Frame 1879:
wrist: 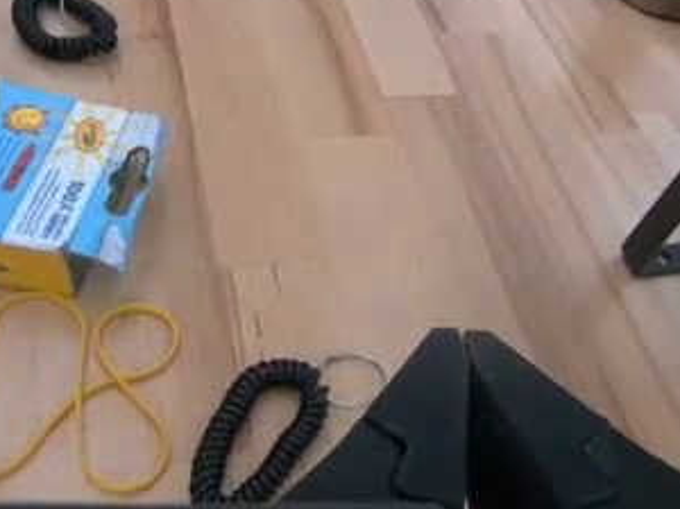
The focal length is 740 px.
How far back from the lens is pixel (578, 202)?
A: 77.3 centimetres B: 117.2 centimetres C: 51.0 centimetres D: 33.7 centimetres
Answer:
D
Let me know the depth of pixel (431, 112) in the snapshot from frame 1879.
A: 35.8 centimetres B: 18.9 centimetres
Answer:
A
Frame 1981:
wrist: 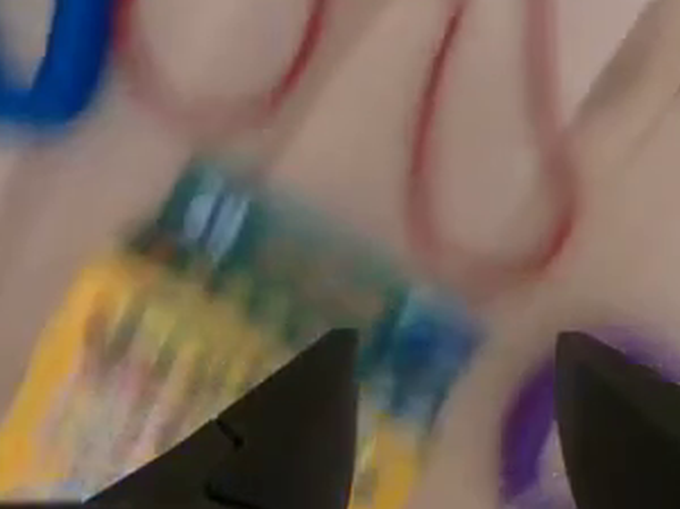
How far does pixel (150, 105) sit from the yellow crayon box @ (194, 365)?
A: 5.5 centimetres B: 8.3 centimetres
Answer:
A
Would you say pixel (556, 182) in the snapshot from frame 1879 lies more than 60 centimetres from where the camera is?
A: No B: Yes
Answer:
A
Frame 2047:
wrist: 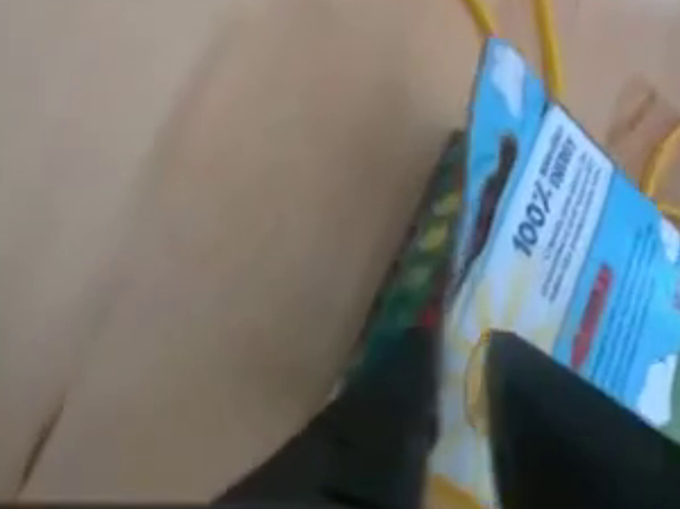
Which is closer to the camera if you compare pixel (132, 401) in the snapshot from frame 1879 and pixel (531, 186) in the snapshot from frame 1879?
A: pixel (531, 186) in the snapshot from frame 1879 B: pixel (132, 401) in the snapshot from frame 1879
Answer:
B
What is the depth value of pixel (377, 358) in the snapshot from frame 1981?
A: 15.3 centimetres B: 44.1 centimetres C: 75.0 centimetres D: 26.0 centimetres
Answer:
A
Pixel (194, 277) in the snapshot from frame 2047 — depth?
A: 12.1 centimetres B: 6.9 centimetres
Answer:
A
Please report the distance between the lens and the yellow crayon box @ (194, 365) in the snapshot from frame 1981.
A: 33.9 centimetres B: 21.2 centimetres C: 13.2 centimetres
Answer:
C
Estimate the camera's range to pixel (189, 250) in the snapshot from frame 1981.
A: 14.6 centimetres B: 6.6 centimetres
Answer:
A
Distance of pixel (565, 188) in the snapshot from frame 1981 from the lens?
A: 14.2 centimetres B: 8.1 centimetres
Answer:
A
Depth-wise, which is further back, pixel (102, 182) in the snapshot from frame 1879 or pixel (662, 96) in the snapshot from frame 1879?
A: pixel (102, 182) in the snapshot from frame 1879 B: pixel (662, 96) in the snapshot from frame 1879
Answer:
B
